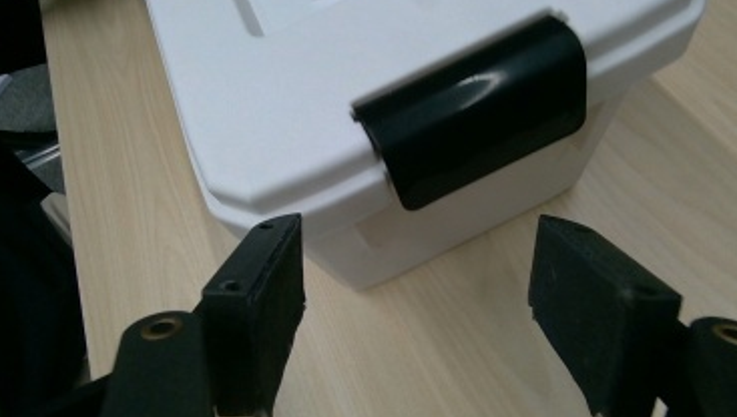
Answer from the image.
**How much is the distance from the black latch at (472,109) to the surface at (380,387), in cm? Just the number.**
16.8

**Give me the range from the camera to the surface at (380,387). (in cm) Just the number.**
23.5

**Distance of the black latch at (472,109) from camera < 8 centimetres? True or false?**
false

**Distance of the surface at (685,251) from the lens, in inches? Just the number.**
9.2

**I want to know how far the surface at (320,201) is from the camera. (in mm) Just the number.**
132

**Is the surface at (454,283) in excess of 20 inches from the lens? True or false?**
false

